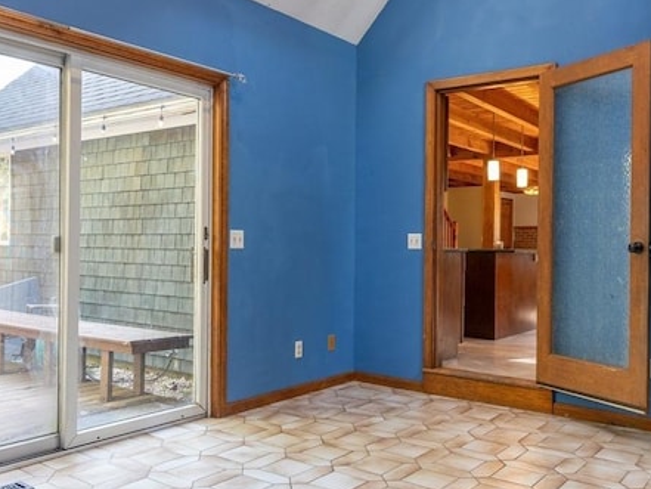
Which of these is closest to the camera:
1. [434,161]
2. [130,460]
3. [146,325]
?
[130,460]

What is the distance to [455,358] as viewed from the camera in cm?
529

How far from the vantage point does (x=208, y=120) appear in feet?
12.9

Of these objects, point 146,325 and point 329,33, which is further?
point 329,33

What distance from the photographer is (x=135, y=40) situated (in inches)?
134

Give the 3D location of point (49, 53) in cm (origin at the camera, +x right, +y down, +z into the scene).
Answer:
(-136, -94, 319)

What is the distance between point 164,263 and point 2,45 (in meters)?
1.46

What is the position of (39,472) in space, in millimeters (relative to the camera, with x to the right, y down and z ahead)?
(-1301, 1032, 3015)

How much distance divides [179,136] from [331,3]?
4.92 ft

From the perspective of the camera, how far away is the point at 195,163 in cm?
393

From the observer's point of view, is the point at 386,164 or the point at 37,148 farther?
the point at 386,164

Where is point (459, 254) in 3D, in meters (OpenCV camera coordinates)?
(1.15, 0.09, 5.45)

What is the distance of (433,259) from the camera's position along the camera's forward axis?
15.0 feet

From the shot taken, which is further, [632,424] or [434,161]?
[434,161]

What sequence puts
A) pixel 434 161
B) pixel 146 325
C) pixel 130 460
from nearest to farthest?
1. pixel 130 460
2. pixel 146 325
3. pixel 434 161

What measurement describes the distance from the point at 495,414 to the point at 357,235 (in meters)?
1.66

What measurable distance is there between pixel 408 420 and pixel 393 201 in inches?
63.8

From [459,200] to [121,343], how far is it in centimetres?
1054

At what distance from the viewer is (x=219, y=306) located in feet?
12.8

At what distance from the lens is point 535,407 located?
13.4ft

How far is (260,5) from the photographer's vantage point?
4.10m

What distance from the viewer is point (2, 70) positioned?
10.0 feet

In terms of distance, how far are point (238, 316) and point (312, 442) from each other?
0.95 metres
